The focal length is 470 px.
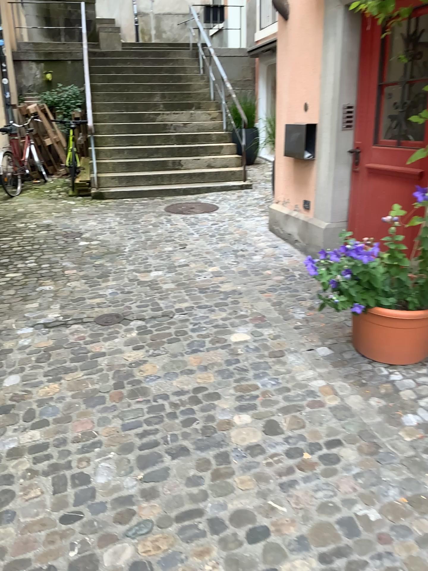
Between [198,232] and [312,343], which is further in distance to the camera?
[198,232]

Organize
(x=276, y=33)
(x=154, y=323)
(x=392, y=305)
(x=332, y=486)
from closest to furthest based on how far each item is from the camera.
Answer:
(x=332, y=486) → (x=392, y=305) → (x=154, y=323) → (x=276, y=33)

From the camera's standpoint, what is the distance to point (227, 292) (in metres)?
3.57

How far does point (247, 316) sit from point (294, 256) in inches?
49.8

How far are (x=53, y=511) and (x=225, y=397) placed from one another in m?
0.95

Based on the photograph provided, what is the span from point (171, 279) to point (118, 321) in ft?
2.53

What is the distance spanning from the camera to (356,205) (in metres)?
3.81

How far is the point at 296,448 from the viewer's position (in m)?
2.07

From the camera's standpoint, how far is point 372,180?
3.60m

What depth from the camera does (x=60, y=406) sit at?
2.38m

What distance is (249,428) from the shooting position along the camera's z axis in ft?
7.23

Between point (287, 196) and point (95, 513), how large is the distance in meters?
3.42

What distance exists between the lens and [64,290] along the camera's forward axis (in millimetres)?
3678

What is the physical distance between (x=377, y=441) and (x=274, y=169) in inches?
122

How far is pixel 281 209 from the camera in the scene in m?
4.68

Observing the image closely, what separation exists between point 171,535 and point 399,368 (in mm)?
1548

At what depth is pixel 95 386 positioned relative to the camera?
99.7 inches

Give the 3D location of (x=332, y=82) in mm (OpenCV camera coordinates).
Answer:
(921, -1521, 3670)

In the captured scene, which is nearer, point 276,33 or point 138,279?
point 138,279

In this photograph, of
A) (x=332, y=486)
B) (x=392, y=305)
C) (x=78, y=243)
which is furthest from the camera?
(x=78, y=243)

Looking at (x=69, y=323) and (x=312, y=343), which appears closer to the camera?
(x=312, y=343)

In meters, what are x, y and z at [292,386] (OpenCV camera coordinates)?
(0.41, 0.56, 2.49)

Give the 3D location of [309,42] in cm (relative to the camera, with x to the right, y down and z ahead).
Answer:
(80, -196, 393)
